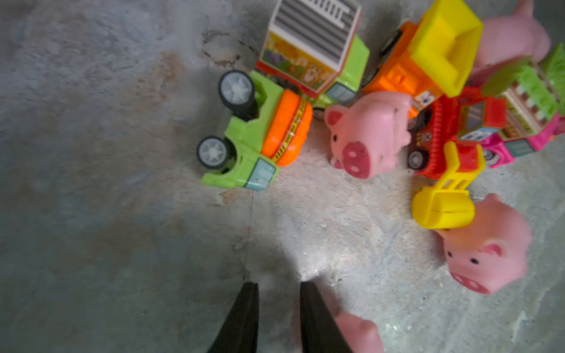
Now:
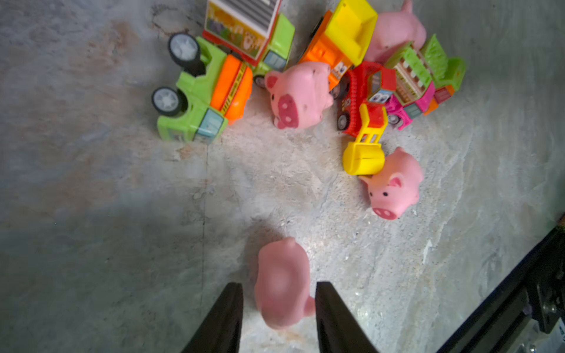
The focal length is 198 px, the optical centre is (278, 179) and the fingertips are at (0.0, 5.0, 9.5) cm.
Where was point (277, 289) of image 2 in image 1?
out of view
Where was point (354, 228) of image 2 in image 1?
[421, 291]
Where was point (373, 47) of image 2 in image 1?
[472, 67]
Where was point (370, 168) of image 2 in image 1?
[452, 223]
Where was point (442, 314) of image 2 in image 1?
out of view
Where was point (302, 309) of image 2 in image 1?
out of view
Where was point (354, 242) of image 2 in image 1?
[420, 309]
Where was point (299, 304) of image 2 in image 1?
out of view
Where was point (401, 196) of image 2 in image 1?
[500, 267]
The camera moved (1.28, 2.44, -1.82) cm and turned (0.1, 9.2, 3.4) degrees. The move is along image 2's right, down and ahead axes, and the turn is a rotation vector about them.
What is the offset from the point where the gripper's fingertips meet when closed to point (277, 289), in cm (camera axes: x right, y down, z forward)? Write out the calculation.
In image 1: out of view, so can't triangulate
Estimated depth ≈ 10.3 cm
Right of the camera ≈ -0.1 cm
Down from the camera ≈ 5.3 cm
From the fingertips = (right, down, depth) - fingertips = (-0.1, 5.3, 10.3) - (0.0, 5.0, 9.5) = (-0.1, 0.3, 0.8) cm
Between the fingers? maybe
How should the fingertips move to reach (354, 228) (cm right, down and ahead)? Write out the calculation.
In image 1: (421, 291)
Lens distortion: small
Without the rotation = (421, 291) rotated by (-0.1, -9.2, -3.4) degrees = (383, 274)
Disparity in y = 274 - 228 = 46 px
Pixels from centre = 274 - 179 = 95 px
Depth = (focal length * move down - pixels from centre * move ahead) / disparity = (198 * 2.44 - 95 * (-1.82)) / 46 = (483.12 - (-172.9)) / 46 = 656.02 / 46 = 14.3 cm
Right of the camera ≈ 5.5 cm
Down from the camera ≈ 3.3 cm
From the fingertips = (right, down, depth) - fingertips = (5.5, 3.3, 14.3) - (0.0, 5.0, 9.5) = (5.5, -1.7, 4.8) cm
Between the fingers? no
